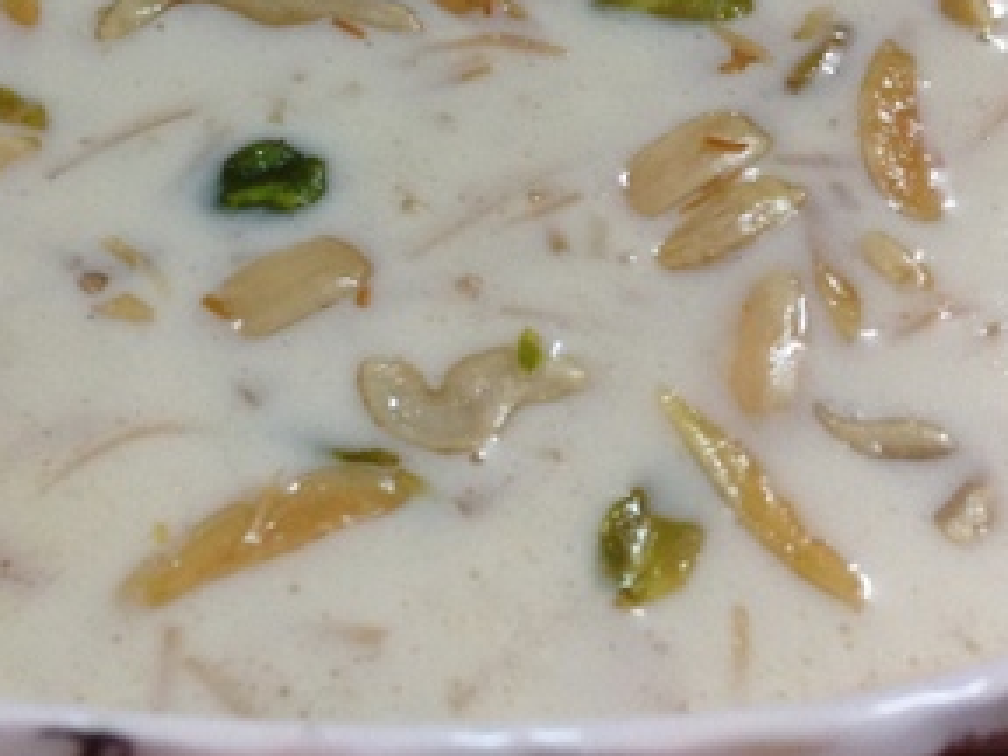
the sliced almond at pixel x=271, y=526 width, estimated: 0.005 m
physical length of the sliced almond at pixel x=271, y=526: 0.023 m
